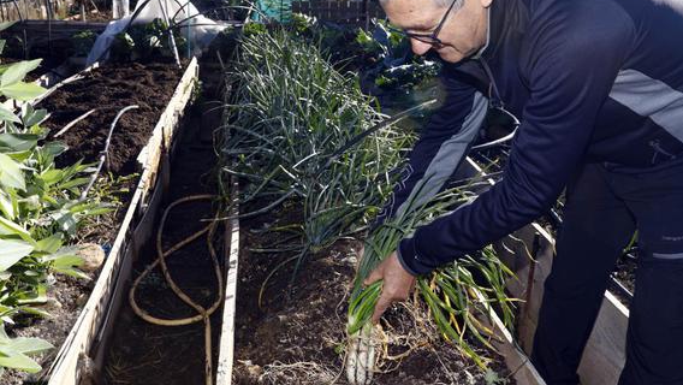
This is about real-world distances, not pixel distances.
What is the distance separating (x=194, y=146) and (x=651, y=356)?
4.21 meters

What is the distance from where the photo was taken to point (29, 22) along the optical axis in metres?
8.00

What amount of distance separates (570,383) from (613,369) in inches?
5.9

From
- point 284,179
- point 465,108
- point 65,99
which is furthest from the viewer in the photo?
point 65,99

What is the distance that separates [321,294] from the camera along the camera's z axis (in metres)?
2.35

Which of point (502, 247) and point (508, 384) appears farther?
point (502, 247)

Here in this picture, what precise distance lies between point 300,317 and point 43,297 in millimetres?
812

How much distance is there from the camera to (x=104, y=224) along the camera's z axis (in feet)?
10.1

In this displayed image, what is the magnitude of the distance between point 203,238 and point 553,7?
2916mm

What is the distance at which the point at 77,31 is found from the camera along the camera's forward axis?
26.0 feet

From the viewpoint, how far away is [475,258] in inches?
91.9

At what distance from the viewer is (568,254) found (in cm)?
221

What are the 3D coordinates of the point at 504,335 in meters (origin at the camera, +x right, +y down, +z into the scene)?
(0.49, 0.43, 2.04)

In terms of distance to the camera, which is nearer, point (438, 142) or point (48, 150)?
point (438, 142)

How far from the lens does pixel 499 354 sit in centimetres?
207

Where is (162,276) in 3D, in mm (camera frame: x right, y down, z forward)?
(-923, 430, 3549)

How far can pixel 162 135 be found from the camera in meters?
4.19

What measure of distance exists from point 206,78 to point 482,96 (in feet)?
17.5

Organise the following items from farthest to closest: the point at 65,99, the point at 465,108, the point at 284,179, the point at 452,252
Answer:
the point at 65,99, the point at 284,179, the point at 465,108, the point at 452,252

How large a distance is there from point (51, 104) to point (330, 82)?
2.33 metres

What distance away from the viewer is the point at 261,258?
2755 millimetres

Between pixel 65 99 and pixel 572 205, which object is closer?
pixel 572 205

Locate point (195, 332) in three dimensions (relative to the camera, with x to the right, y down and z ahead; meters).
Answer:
(-0.67, 0.64, 3.15)
